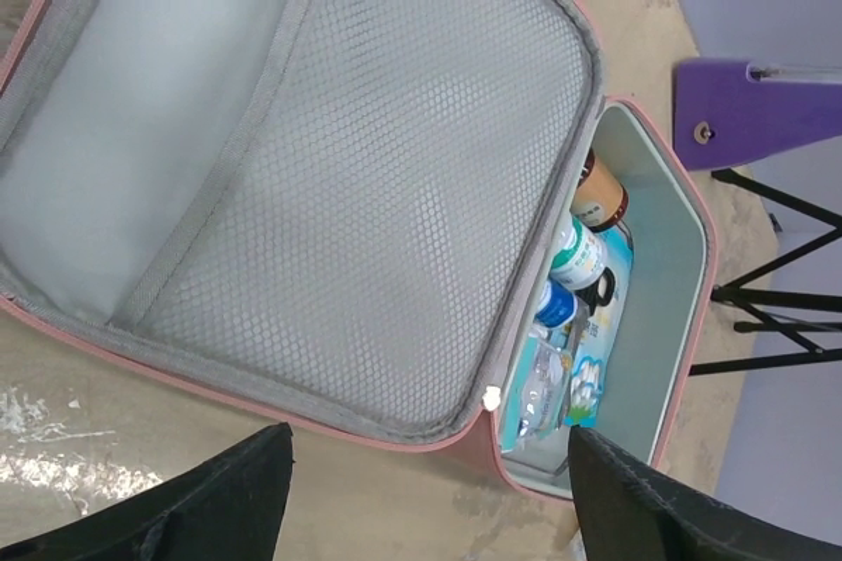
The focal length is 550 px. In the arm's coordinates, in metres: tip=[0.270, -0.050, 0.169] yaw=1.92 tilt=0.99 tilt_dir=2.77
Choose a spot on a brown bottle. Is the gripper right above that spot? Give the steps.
Brown bottle: at (600, 197)
Spot straight below the gripper: (244, 368)
Error right in the picture ≈ 0.269 m
Error up in the picture ≈ 0.087 m
Picture right, in the arm's axes = (cos(yaw), sin(yaw)) = (cos(1.92), sin(1.92)) = (-0.342, 0.940)
Picture up, in the arm's axes = (-sin(yaw), cos(yaw)) = (-0.940, -0.342)
Move = error right × picture right + error up × picture up = 0.269 × (-0.342, 0.940) + 0.087 × (-0.940, -0.342) = (-0.174, 0.223) m
Target = tip + move = (0.270, -0.050) + (-0.174, 0.223) = (0.096, 0.173) m
Distance to move = √((-0.174)² + 0.223²) = 0.283 m
Lined up (within 0.02 m)? 0.283 ≥ 0.02, so no
